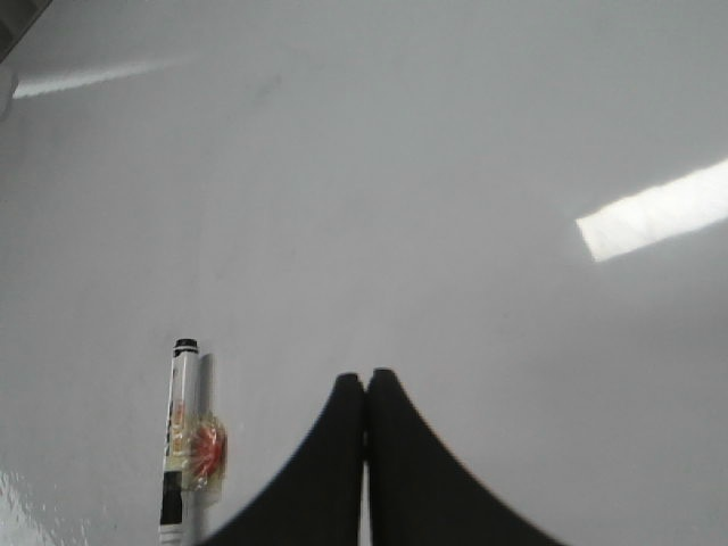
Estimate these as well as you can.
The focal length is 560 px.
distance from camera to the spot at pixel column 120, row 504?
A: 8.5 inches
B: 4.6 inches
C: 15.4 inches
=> C
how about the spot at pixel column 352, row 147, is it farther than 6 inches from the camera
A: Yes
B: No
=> A
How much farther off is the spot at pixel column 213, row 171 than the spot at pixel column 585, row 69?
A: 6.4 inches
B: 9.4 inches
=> A
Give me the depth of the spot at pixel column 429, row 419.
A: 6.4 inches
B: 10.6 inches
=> B
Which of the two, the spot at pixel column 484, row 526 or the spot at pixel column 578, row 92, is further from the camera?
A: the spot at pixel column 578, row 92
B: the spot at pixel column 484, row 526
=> A
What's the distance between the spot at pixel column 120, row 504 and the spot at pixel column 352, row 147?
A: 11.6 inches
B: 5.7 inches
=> A
